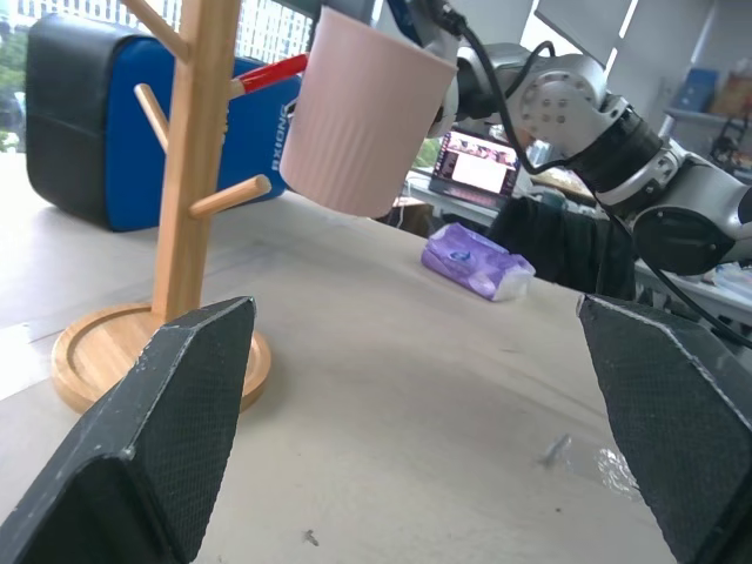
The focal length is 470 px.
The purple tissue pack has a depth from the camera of 54.7 cm.
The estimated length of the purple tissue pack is 13.8 cm.
